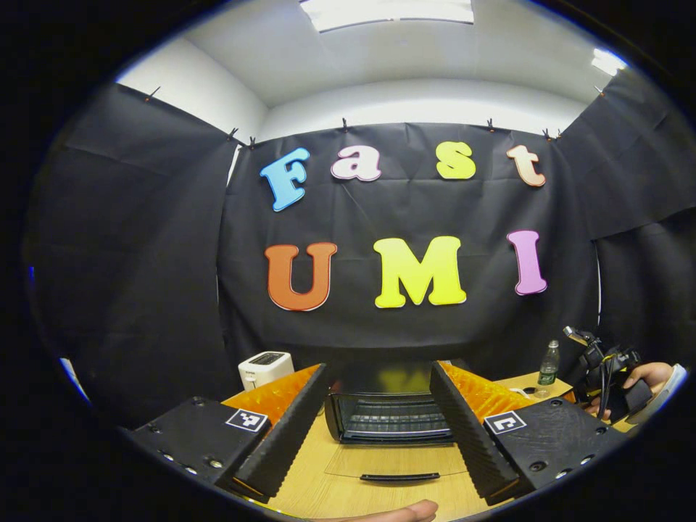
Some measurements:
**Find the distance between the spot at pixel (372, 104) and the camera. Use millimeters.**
about 1246 mm

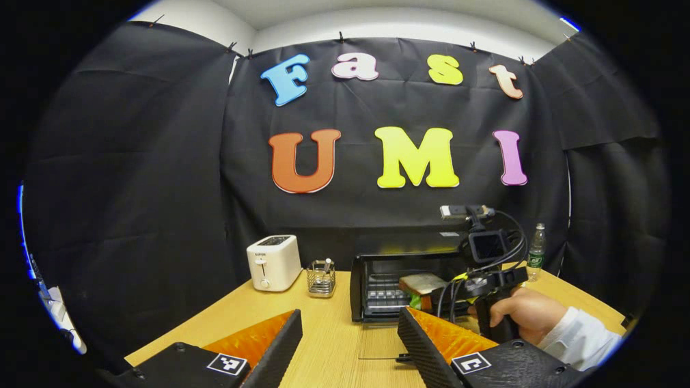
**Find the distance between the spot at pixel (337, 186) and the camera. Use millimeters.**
about 854 mm

